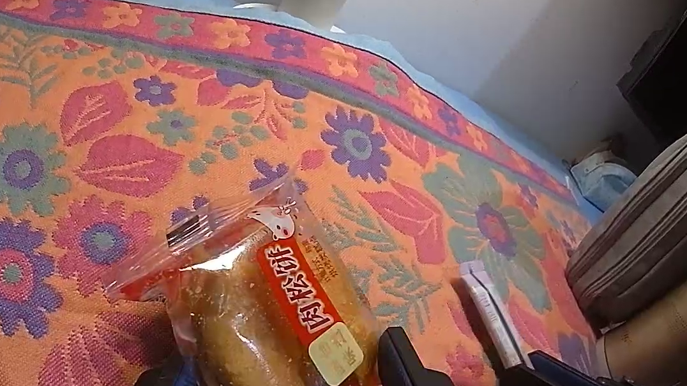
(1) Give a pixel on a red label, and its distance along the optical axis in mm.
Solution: [292, 294], 102 millimetres
